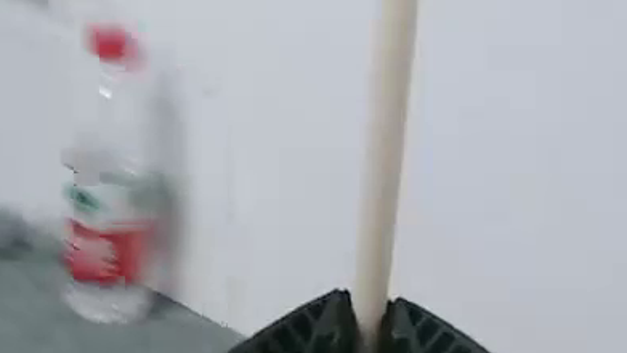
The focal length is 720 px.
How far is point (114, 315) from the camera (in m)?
0.619
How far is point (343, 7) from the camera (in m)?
0.535
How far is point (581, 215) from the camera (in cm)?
49.7
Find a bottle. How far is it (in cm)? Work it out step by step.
Position in the image: (109, 225)
Edge pixels: (107, 321), (112, 26)
Span in pixels = √((112 − 107)² + (321 − 26)²) = 295 px
Actual span ≈ 24.6 cm
Distance = focal length × actual span ÷ span in pixels = 720 × 24.6 ÷ 295 = 60.0 cm
